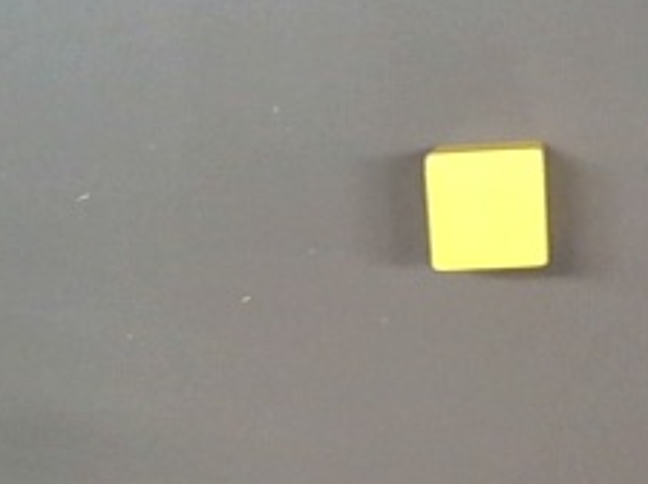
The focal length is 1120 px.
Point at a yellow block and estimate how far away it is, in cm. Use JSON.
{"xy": [488, 211], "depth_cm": 46.7}
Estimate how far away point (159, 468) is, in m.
0.566
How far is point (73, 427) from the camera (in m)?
0.562
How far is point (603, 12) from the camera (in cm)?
48.8
